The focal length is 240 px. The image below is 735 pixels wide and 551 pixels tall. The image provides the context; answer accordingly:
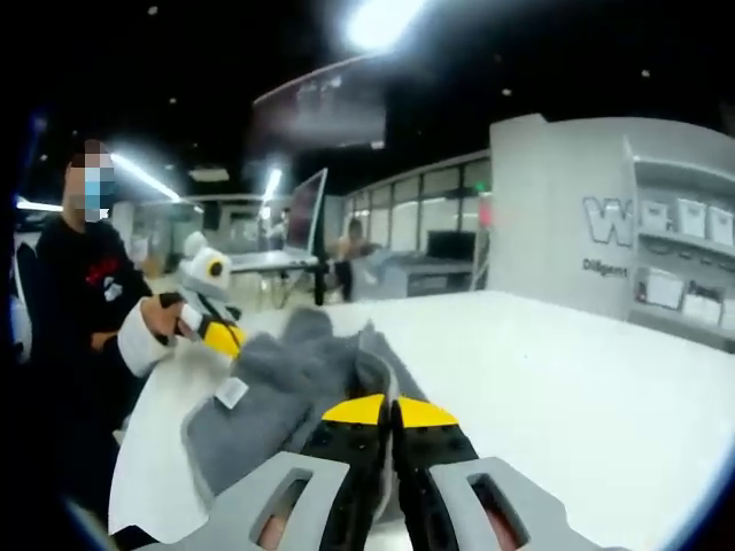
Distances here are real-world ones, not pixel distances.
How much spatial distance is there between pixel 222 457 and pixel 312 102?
82.4cm

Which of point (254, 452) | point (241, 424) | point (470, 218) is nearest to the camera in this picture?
point (254, 452)

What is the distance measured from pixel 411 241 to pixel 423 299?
3.834 m

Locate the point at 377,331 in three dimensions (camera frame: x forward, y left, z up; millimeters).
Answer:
(485, 11, -91)

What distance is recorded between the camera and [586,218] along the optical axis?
173.5 cm

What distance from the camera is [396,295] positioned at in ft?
7.693

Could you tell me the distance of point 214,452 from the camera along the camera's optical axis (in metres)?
0.122

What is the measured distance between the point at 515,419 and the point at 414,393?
0.417 feet

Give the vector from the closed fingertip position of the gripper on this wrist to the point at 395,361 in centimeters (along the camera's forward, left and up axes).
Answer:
(22.0, -0.8, -5.5)

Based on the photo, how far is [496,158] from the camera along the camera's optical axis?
2.351 meters

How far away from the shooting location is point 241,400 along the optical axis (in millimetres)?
184

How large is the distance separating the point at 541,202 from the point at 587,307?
1.191 m

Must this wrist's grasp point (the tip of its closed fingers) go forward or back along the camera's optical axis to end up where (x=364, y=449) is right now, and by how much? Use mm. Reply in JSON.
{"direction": "back", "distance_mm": 62}

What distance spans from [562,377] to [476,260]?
250.3 centimetres

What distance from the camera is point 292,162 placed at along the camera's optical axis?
0.648 m

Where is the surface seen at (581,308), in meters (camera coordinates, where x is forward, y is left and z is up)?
(1.845, -2.005, -0.224)

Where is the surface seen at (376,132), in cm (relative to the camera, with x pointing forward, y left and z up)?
(51.4, 1.7, 37.8)

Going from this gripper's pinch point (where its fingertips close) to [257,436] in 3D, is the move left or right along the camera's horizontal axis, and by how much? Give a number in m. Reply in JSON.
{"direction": "left", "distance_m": 0.114}

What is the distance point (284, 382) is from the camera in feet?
0.718

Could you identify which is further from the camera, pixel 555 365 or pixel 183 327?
pixel 555 365

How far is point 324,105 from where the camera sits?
551mm

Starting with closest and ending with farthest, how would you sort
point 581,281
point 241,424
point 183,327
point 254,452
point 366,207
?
point 254,452 → point 241,424 → point 183,327 → point 581,281 → point 366,207

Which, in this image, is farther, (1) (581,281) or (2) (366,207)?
(2) (366,207)

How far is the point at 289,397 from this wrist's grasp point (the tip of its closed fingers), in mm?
140

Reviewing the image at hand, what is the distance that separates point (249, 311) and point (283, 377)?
1.385ft

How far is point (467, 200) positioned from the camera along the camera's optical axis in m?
3.498
